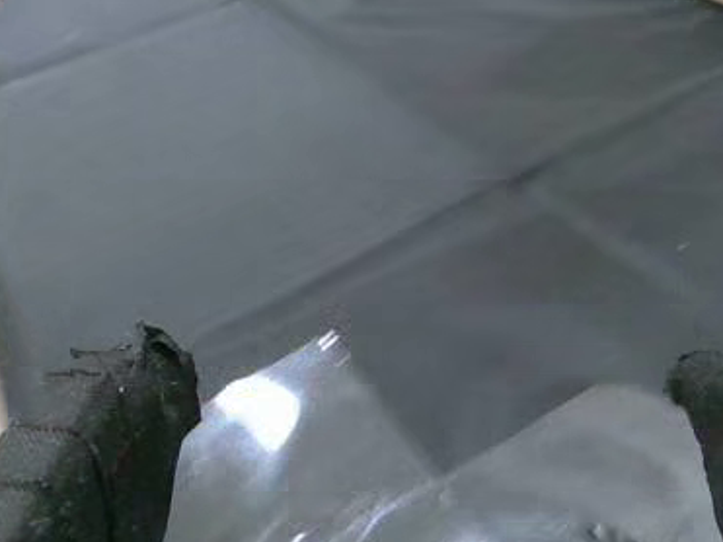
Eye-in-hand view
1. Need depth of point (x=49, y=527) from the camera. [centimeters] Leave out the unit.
6.5
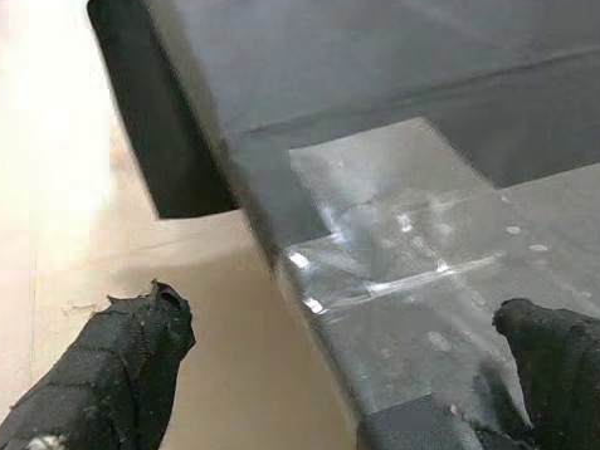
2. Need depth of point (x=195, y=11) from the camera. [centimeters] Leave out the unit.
32.9
